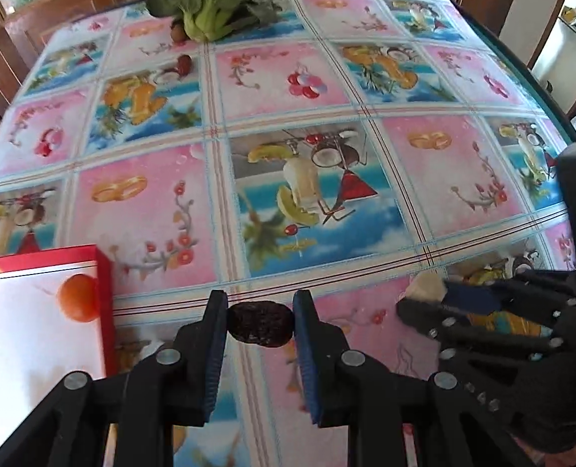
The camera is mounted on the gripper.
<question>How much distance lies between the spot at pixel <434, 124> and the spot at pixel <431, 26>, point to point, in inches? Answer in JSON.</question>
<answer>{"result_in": 10.8}</answer>
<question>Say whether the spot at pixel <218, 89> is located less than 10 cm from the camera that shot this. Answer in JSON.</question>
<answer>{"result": false}</answer>
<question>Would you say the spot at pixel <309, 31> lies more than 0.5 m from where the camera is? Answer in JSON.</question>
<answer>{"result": false}</answer>
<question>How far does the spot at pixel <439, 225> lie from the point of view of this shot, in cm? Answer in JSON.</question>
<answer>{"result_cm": 23.0}</answer>
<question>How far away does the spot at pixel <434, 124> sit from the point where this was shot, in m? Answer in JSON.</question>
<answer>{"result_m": 0.277}</answer>
